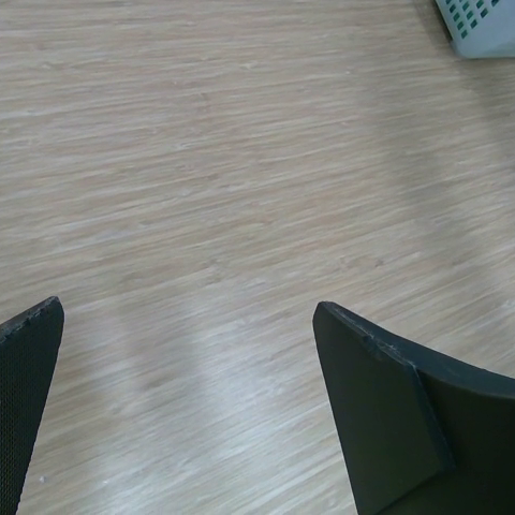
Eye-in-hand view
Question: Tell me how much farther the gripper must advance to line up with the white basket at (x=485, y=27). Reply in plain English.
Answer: The approach depth from the fingertips to the white basket at (x=485, y=27) is about 0.342 metres.

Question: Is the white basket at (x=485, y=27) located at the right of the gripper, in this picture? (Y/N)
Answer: Y

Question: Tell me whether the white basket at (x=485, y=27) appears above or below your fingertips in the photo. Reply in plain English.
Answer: The white basket at (x=485, y=27) appears above the fingertips in the photo.

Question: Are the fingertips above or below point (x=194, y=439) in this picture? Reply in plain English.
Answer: The fingertips appear above point (x=194, y=439) in the picture.

